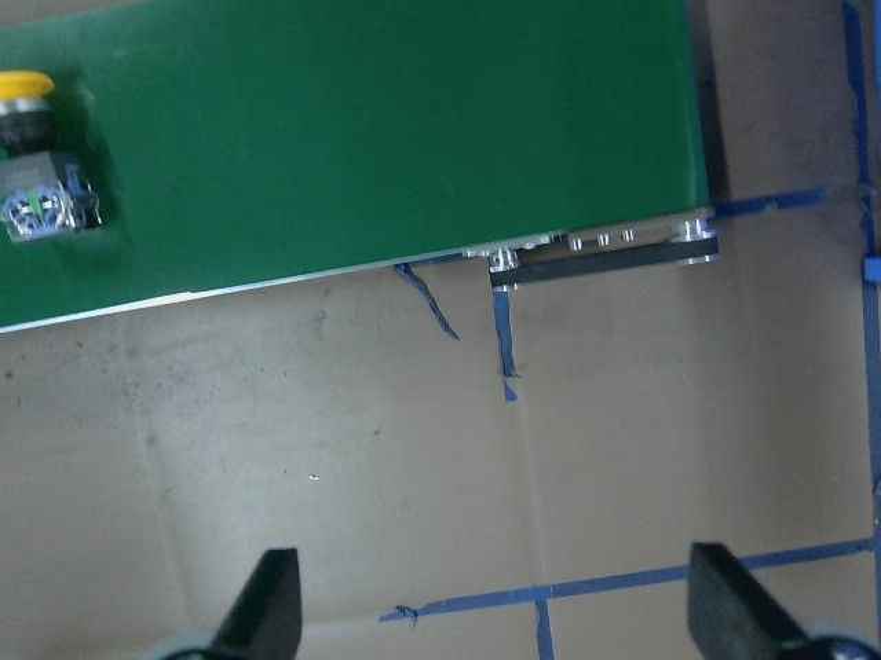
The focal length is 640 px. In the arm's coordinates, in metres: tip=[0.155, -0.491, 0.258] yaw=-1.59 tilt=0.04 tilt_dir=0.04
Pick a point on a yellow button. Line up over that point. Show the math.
Yellow button: pixel (17, 83)
Spot straight below the gripper: (463, 388)
Gap right in the picture ≈ -0.219 m
Gap up in the picture ≈ 0.176 m
Picture right, in the arm's axes = (cos(yaw), sin(yaw)) = (cos(-1.59), sin(-1.59)) = (-0.019, -1.000)
Picture up, in the arm's axes = (-sin(yaw), cos(yaw)) = (1.000, -0.019)
Move = gap right × picture right + gap up × picture up = -0.219 × (-0.019, -1.000) + 0.176 × (1.000, -0.019) = (0.180, 0.216) m
Target = tip + move = (0.155, -0.491) + (0.180, 0.216) = (0.335, -0.275) m
Length of the move = √(0.180² + 0.216²) = 0.281 m
Lined up to begin with (within 0.02 m)? 0.281 ≥ 0.02, so no
